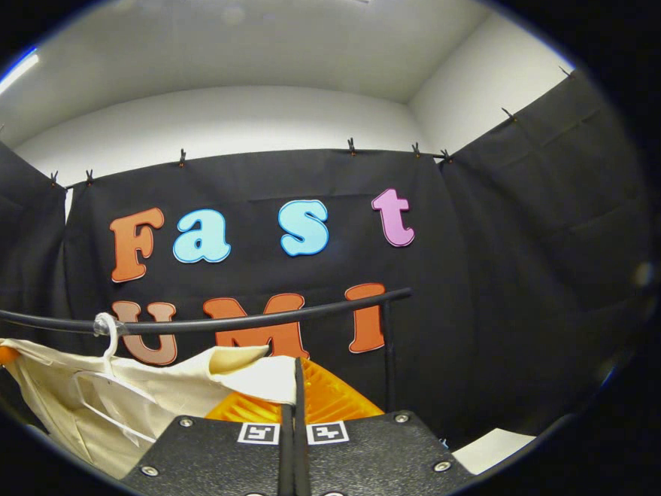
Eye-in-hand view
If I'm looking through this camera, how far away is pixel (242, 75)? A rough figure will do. In camera coordinates, pixel (242, 75) has a depth of 147 centimeters.
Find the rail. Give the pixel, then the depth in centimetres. (226, 323), 26 centimeters
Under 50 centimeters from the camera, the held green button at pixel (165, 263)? The camera can't see the held green button from here.
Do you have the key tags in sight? no
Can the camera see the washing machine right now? no
